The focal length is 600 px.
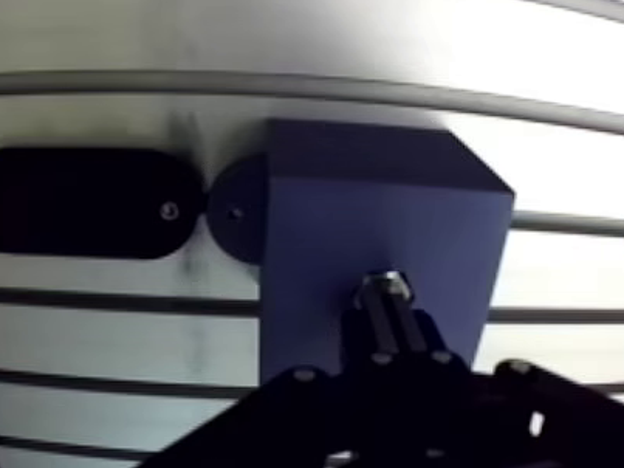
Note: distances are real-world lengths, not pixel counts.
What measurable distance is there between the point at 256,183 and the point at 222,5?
0.070 metres

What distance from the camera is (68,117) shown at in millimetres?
221

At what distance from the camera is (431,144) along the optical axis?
21.2 centimetres

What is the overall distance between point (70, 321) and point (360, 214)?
162 millimetres

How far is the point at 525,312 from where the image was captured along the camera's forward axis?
0.929ft

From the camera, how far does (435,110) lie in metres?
0.232

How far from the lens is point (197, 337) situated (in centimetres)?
26.9

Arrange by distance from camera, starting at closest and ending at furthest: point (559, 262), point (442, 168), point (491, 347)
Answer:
point (442, 168) < point (559, 262) < point (491, 347)

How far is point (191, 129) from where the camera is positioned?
0.229 meters

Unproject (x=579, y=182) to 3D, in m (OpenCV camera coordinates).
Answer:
(0.121, -0.024, 0.249)

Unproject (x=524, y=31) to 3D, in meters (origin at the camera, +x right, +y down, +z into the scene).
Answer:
(0.086, -0.082, 0.220)

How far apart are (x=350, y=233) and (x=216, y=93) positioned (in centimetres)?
8.8

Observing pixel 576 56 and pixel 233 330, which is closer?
pixel 576 56

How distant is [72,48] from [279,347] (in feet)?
0.452

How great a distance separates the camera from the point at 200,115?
0.226m

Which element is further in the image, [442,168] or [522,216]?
[522,216]

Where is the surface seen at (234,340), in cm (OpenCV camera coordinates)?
(-3.6, 4.9, 27.1)

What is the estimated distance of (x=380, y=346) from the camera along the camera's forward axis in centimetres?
14.7

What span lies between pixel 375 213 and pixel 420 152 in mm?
40

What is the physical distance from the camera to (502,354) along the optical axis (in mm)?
289

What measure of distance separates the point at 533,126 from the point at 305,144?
104mm

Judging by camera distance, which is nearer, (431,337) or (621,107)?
(431,337)

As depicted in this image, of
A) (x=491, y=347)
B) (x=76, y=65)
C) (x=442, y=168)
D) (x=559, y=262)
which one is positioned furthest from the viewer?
(x=491, y=347)
